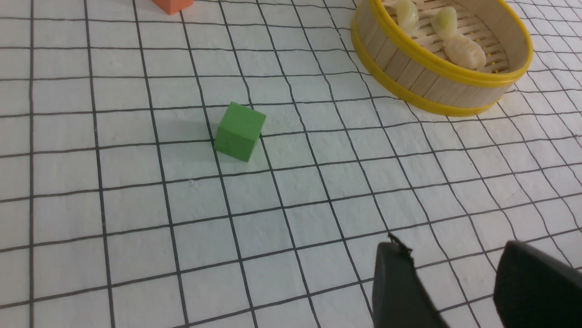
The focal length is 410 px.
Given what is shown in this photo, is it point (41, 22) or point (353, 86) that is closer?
point (41, 22)

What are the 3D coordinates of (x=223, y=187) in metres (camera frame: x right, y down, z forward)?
(-0.065, 0.016, 0.372)

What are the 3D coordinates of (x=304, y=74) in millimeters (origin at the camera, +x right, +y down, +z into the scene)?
(12, -113, 488)

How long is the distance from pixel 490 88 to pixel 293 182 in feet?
0.833

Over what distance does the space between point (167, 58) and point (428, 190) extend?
31.4cm

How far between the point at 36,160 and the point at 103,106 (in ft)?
0.250

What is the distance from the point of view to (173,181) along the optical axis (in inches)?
14.18

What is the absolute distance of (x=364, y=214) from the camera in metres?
0.405

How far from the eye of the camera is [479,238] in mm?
433

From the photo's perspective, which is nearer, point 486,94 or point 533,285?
point 533,285

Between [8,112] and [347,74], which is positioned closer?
[8,112]

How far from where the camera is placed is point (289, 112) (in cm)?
44.8

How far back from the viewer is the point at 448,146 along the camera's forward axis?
50.0cm

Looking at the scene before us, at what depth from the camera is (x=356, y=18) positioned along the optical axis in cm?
52.8

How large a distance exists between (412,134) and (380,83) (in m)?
0.078

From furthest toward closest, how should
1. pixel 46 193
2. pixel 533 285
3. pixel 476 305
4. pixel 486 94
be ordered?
pixel 486 94
pixel 476 305
pixel 46 193
pixel 533 285

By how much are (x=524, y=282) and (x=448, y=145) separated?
1.398ft

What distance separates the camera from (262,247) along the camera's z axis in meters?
0.352

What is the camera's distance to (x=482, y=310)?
383mm

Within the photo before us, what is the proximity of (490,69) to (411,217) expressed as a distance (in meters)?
0.240

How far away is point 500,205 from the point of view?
470 millimetres

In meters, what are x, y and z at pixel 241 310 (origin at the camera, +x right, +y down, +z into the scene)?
(-0.041, 0.109, 0.317)

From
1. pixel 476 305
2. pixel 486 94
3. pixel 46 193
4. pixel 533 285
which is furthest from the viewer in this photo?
pixel 486 94
